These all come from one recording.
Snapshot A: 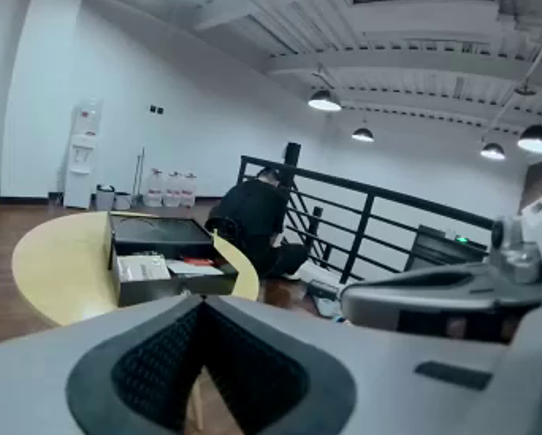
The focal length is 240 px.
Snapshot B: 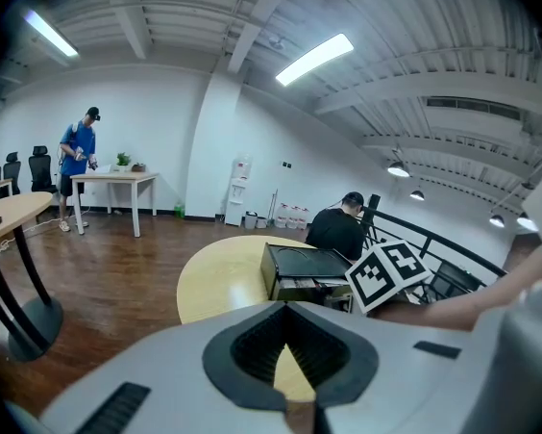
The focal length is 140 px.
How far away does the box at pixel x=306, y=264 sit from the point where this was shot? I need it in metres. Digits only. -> 0.36
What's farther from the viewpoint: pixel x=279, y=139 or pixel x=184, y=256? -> pixel x=279, y=139
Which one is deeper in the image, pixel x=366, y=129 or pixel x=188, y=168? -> pixel x=366, y=129
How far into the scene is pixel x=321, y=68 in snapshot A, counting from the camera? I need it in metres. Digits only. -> 3.66
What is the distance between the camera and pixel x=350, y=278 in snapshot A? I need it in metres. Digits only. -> 2.26
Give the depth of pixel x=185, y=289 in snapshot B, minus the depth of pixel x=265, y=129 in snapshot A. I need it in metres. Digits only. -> -4.35
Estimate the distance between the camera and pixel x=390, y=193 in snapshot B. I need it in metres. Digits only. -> 4.87
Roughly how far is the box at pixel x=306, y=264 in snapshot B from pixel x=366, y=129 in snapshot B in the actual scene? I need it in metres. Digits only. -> 4.35
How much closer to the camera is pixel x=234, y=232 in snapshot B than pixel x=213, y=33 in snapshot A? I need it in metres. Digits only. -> 0.56
